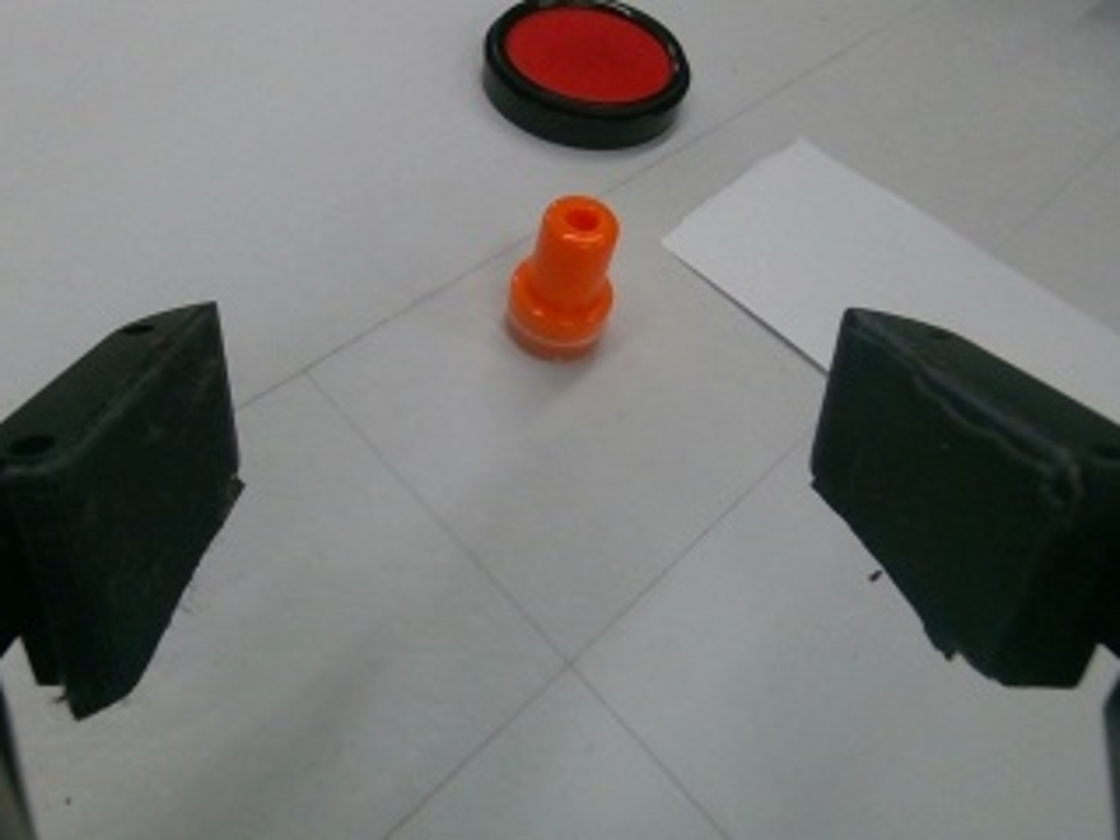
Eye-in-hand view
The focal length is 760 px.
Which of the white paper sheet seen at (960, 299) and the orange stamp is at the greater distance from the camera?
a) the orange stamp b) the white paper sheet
b
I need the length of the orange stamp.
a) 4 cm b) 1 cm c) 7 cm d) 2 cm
a
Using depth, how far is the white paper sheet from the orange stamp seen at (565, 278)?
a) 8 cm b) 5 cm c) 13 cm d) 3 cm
c
